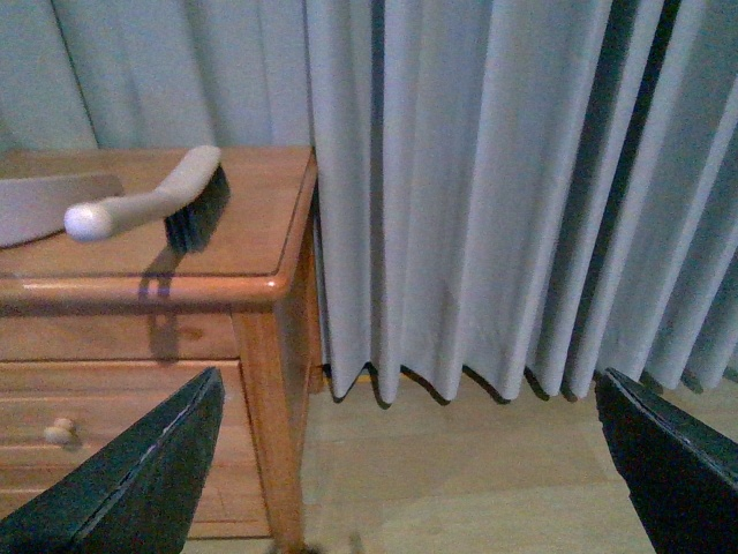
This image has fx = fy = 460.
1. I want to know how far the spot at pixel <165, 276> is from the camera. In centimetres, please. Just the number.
39.2
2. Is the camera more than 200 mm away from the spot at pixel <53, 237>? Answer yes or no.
Yes
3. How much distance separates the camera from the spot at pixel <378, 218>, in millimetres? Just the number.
763
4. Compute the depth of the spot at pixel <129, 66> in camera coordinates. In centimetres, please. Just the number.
64.6
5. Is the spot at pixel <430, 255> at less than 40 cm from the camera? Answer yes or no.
No
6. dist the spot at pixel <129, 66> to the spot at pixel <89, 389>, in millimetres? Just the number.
462
